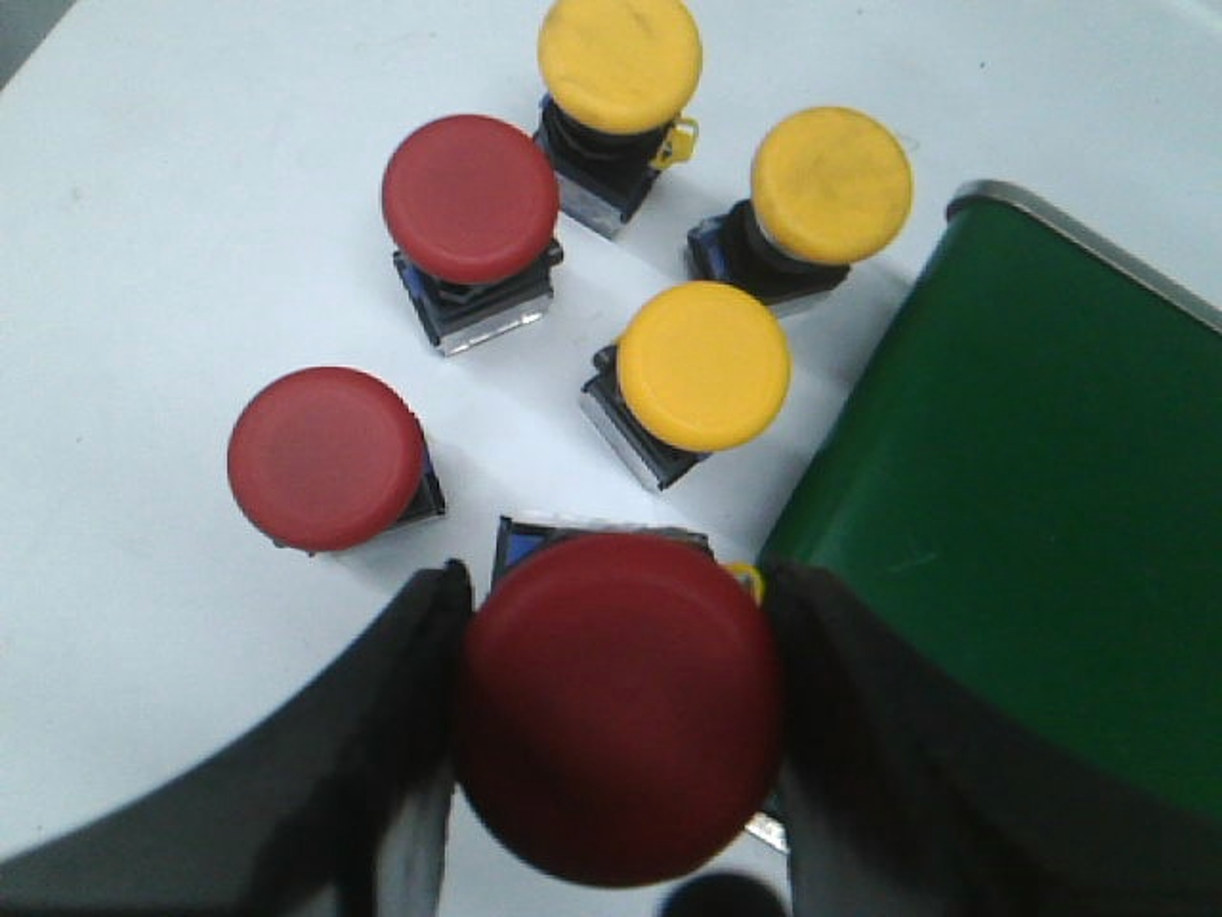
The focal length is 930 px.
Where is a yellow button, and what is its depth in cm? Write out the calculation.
Position in the image: (701, 362)
Edges: (628, 405), (780, 329)
Size in the image = sqrt((780 - 628)**2 + (405 - 329)**2) = 170 px
Actual size ~ 3.8 cm
Depth = focal length * actual size / size in the image = 930 * 3.8 / 170 = 20.8 cm
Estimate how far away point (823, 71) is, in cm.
30.4
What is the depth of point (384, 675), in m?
0.091
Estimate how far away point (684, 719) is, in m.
0.103
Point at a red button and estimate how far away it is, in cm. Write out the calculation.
Position in the image: (468, 186)
Edges: (382, 199), (558, 199)
Size in the image = 558 - 382 = 176 px
Actual size ~ 3.8 cm
Depth = focal length * actual size / size in the image = 930 * 3.8 / 176 = 20.1 cm
